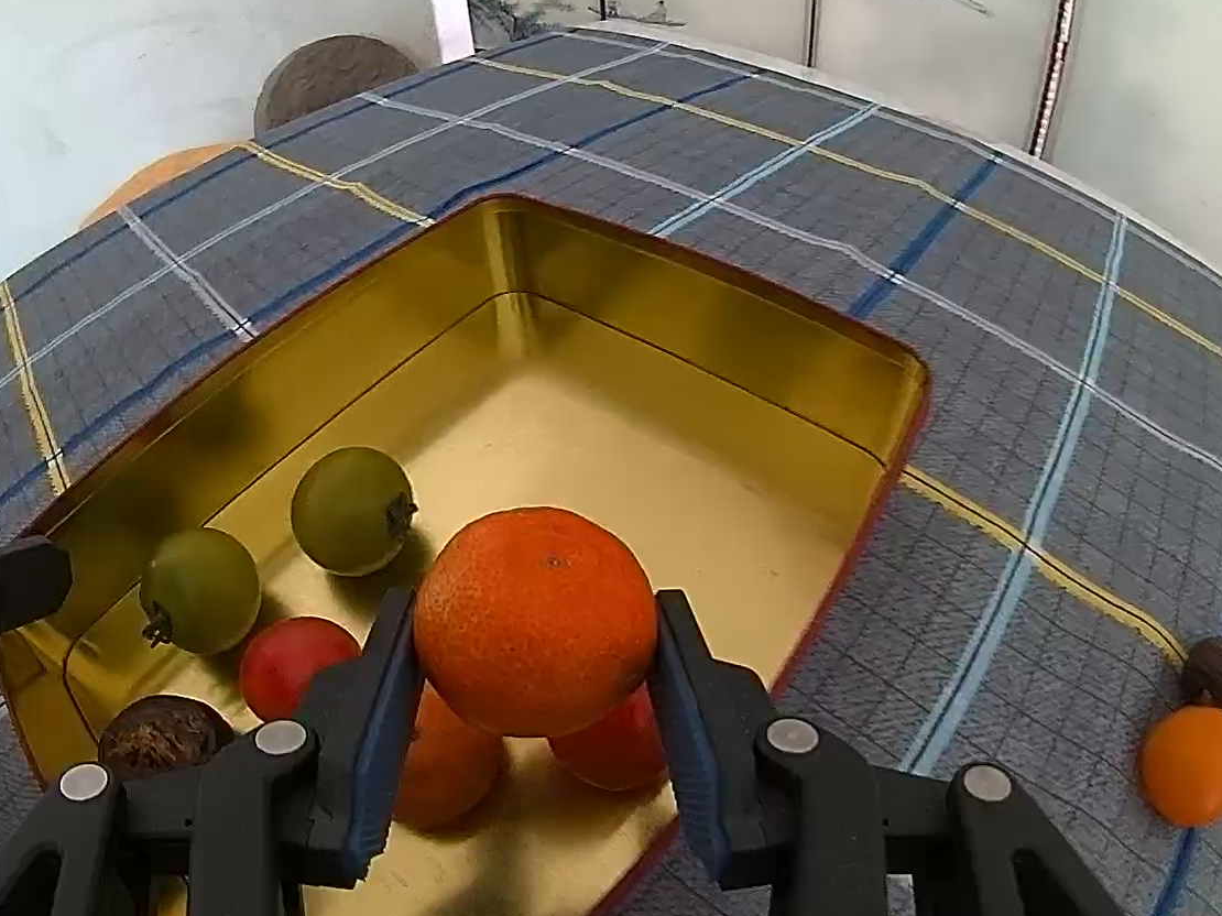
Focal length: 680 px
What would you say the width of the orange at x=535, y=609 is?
3.7 centimetres
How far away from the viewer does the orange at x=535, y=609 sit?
9.7 centimetres
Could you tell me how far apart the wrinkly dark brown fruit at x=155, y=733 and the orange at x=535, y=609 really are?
11.1 centimetres
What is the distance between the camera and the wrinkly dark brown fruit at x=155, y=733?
13.6 centimetres
